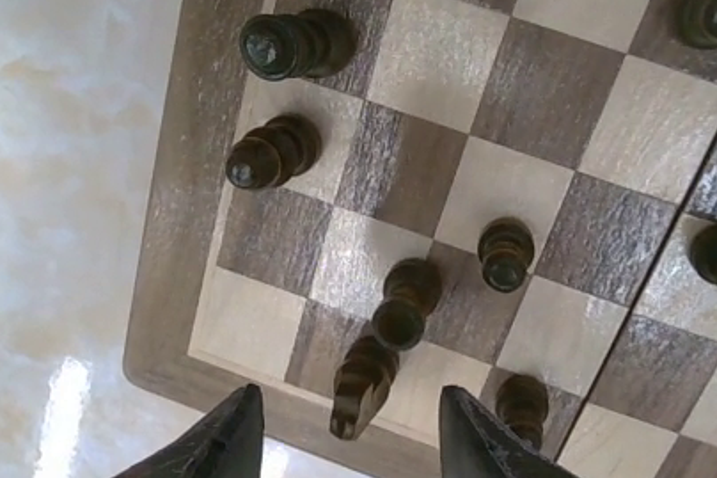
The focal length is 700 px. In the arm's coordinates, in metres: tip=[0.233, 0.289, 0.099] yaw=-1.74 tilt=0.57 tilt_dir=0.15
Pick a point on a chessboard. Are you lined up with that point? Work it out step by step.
Chessboard: pixel (520, 82)
Spot straight below the gripper: (377, 345)
Offset right in the image ~ 0.032 m
Offset up in the image ~ 0.064 m
Image right, in the arm's axes = (cos(yaw), sin(yaw)) = (cos(-1.74), sin(-1.74)) = (-0.168, -0.986)
Image up, in the arm's axes = (-sin(yaw), cos(yaw)) = (0.986, -0.168)
Move = offset right * image right + offset up * image up = 0.032 * (-0.168, -0.986) + 0.064 * (0.986, -0.168) = (0.058, -0.042) m
New position = tip + move = (0.233, 0.289) + (0.058, -0.042) = (0.291, 0.247) m
Length of the move = sqrt(0.058**2 + (-0.042)**2) = 0.072 m
Lined up (within 0.02 m)? 0.072 >= 0.02, so no
